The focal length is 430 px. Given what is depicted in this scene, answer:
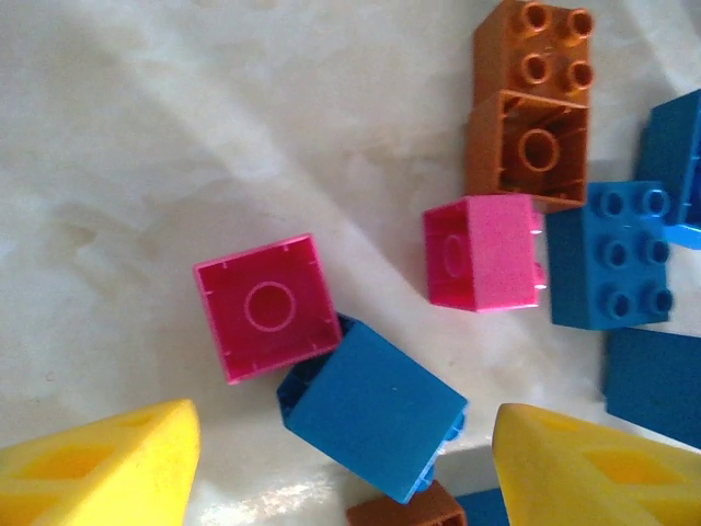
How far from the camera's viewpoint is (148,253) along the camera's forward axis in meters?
0.127

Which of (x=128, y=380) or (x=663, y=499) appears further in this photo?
(x=128, y=380)

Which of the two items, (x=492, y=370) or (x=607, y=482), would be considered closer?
(x=607, y=482)

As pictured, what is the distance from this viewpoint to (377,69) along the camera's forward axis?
0.468 feet

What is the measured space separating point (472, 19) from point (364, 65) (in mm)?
45

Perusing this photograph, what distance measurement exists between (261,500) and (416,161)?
0.119 m

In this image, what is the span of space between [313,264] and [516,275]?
0.055m

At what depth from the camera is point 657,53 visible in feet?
0.548

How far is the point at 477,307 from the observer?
0.115 metres

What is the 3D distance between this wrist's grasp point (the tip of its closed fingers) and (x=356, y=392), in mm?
14

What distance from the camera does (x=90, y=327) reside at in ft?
0.404

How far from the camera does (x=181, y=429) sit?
0.278 ft

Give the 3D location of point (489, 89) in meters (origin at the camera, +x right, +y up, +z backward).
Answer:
(0.048, 0.058, -0.140)

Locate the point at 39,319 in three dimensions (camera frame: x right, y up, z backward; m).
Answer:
(-0.086, -0.015, -0.120)

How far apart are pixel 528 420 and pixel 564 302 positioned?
0.081 metres

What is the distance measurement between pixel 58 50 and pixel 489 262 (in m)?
0.136

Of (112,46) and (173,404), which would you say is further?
(112,46)

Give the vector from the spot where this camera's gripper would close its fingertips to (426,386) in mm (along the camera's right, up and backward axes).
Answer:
(21, 4, -17)

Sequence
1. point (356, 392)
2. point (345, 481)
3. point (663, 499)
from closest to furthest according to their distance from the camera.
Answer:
point (663, 499) → point (356, 392) → point (345, 481)

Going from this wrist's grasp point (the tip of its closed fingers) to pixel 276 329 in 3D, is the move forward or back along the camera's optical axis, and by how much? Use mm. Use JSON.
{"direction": "forward", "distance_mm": 19}

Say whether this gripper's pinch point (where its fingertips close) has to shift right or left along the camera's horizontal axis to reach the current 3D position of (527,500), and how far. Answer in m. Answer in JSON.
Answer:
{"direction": "right", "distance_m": 0.033}

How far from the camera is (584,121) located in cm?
13.2

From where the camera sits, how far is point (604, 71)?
16.2 cm

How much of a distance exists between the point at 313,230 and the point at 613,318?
0.099 m

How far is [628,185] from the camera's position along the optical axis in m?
0.139

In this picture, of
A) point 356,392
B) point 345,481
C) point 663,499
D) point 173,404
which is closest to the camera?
point 663,499

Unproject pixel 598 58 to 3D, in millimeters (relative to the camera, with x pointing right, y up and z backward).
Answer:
(97, 79, -161)
